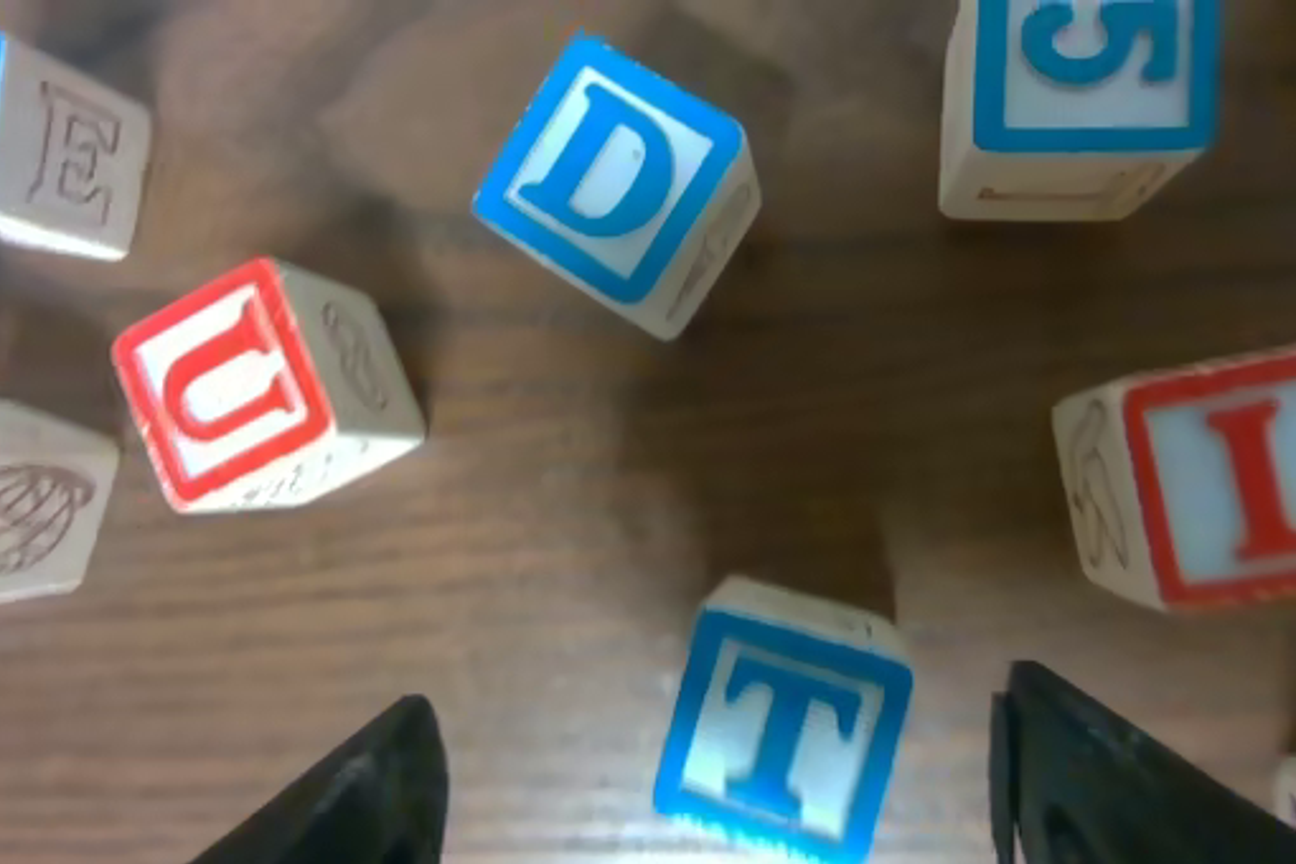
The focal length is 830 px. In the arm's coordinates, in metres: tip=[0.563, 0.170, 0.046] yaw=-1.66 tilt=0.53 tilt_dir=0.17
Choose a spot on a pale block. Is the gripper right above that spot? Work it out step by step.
Pale block: pixel (618, 194)
Where the gripper would land: (717, 720)
Gap right in the picture: about -0.014 m
Gap up in the picture: about 0.073 m
Picture right, in the arm's axes = (cos(yaw), sin(yaw)) = (cos(-1.66), sin(-1.66)) = (-0.089, -0.996)
Picture up, in the arm's axes = (-sin(yaw), cos(yaw)) = (0.996, -0.089)
Move = gap right * picture right + gap up * picture up = -0.014 * (-0.089, -0.996) + 0.073 * (0.996, -0.089) = (0.074, 0.007) m
New position = tip + move = (0.563, 0.170) + (0.074, 0.007) = (0.637, 0.177) m
Length of the move = sqrt(0.074^2 + 0.007^2) = 0.074 m
Lined up (within 0.02 m)? 0.074 >= 0.02, so no
